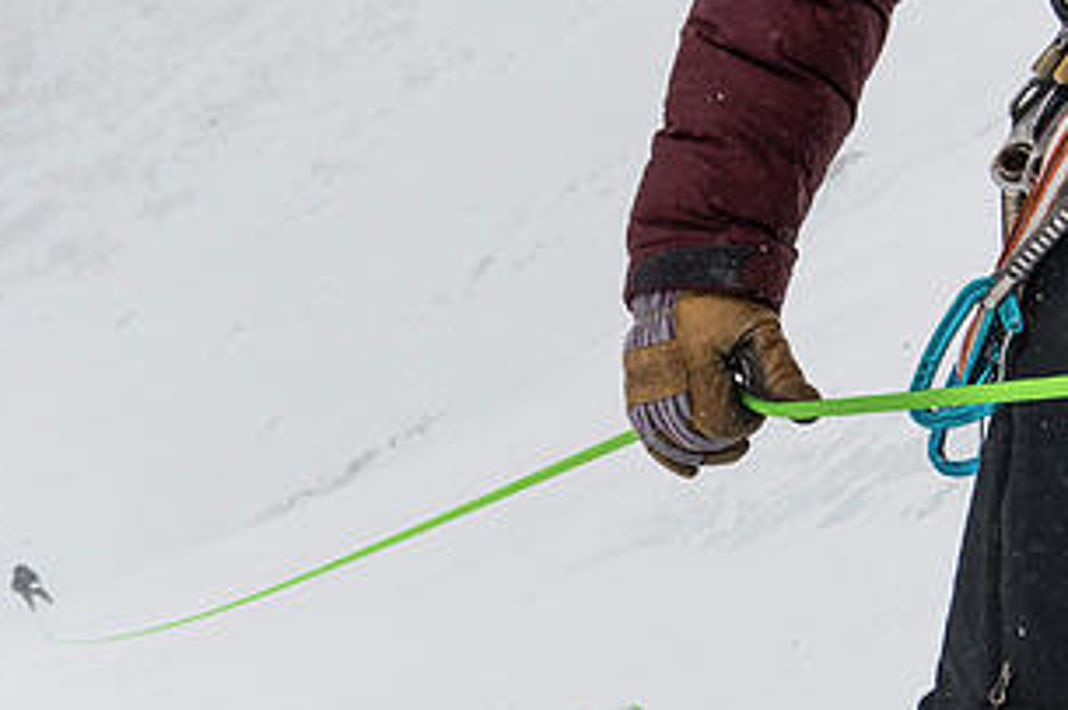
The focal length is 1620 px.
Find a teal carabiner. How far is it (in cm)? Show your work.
Location: (968, 368)
Endpoints: (933, 466), (989, 278)
Apparent span = √((989 - 933)² + (466 - 278)²) = 196 px
Real span ≈ 10.3 cm
Depth = focal length · real span / apparent span = 1620 · 10.3 / 196 = 85.1 cm
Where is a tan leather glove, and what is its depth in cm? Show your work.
Location: (702, 375)
Endpoints: (642, 442), (765, 309)
Apparent span = √((765 - 642)² + (442 - 309)²) = 181 px
Real span ≈ 9.7 cm
Depth = focal length · real span / apparent span = 1620 · 9.7 / 181 = 86.8 cm
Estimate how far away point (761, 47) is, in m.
0.854
